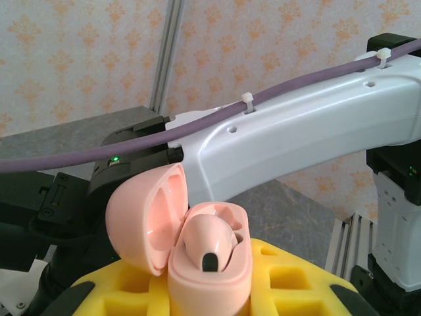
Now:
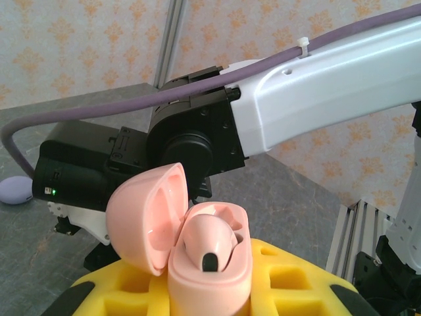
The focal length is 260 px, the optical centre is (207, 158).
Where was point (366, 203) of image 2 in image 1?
[360, 216]
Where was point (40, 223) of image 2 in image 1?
hidden
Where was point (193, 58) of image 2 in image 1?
[187, 81]
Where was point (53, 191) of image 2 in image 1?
moved
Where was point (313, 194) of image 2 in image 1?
[307, 209]
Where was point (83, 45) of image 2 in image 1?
[81, 73]
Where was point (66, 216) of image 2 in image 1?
hidden
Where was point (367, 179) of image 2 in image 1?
[359, 193]
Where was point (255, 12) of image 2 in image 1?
[244, 38]
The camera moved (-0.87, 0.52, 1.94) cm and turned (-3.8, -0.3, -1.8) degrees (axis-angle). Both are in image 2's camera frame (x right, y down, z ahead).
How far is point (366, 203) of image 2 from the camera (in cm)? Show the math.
In image 1: (360, 216)
Lens distortion: small
Corrected for the turn = (360, 216) rotated by (3.8, 0.3, 1.8) degrees = (358, 203)
Disparity in x = 358 − 366 = -8 px, too small to triangulate
Estimated depth ≈ 69.1 cm
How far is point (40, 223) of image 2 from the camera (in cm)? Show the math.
In image 1: hidden, so can't triangulate
Estimated depth ≈ 37.0 cm
